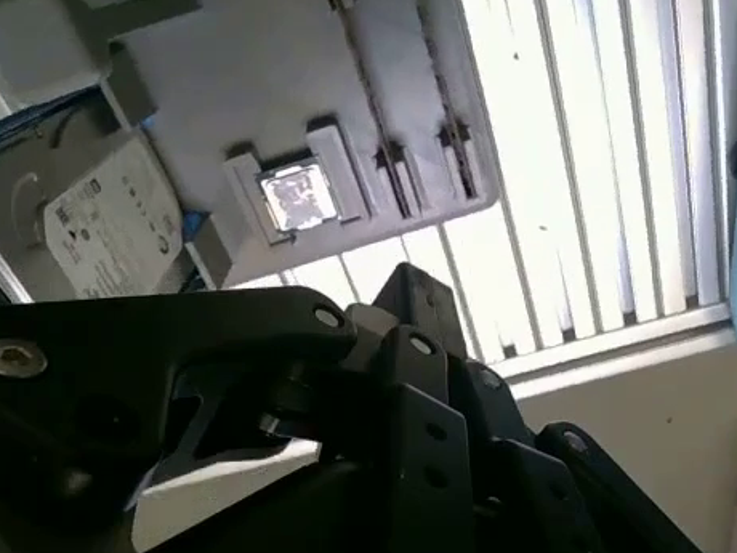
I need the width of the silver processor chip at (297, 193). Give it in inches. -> My estimate is 1.4 inches.
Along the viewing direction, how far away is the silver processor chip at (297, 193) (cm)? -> Close to 34.1 centimetres.
